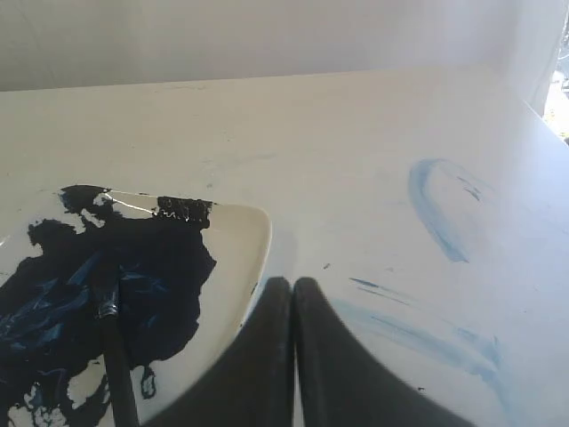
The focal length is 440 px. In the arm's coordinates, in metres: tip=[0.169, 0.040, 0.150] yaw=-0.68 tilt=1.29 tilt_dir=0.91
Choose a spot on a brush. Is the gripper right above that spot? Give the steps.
Brush: at (116, 356)
Going straight down, the gripper lands: below the picture
Gap right in the picture ≈ -0.117 m
Gap up in the picture ≈ 0.094 m
Picture right, in the arm's axes = (cos(yaw), sin(yaw)) = (cos(-0.68), sin(-0.68)) = (0.778, -0.629)
Picture up, in the arm's axes = (-sin(yaw), cos(yaw)) = (0.629, 0.778)
Move = gap right * picture right + gap up * picture up = -0.117 * (0.778, -0.629) + 0.094 * (0.629, 0.778) = (-0.032, 0.147) m
New position = tip + move = (0.169, 0.040) + (-0.032, 0.147) = (0.137, 0.187) m
Length of the move = sqrt((-0.032)^2 + 0.147^2) = 0.150 m
Lined up (within 0.02 m)? 0.150 >= 0.02, so no
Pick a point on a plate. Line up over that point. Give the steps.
Plate: at (258, 237)
Going straight down, the gripper lands: below the picture
Gap right in the picture ≈ -0.028 m
Gap up in the picture ≈ 0.188 m
Picture right, in the arm's axes = (cos(yaw), sin(yaw)) = (cos(-0.68), sin(-0.68)) = (0.778, -0.629)
Picture up, in the arm's axes = (-sin(yaw), cos(yaw)) = (0.629, 0.778)
Move = gap right * picture right + gap up * picture up = -0.028 * (0.778, -0.629) + 0.188 * (0.629, 0.778) = (0.096, 0.164) m
New position = tip + move = (0.169, 0.040) + (0.096, 0.164) = (0.265, 0.204) m
Length of the move = sqrt(0.096^2 + 0.164^2) = 0.190 m
Lined up already (within 0.02 m)? 0.190 >= 0.02, so no
